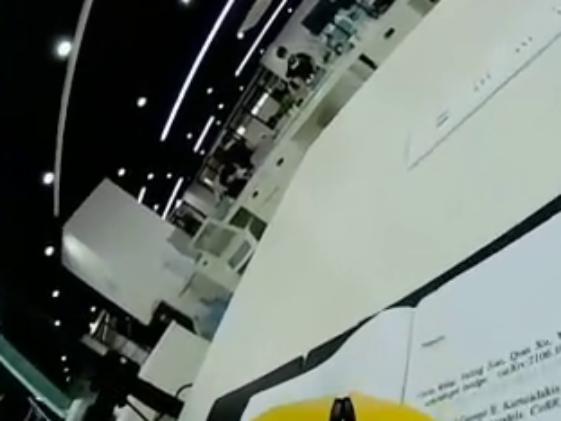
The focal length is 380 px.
farther from camera (the point at [220, 223] vs the point at [340, 216]) = point at [220, 223]
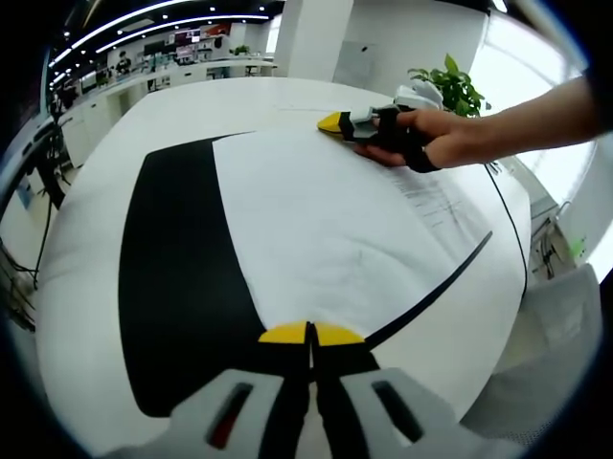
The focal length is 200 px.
farther from camera (the point at [372, 176] vs the point at [414, 215]) = point at [372, 176]
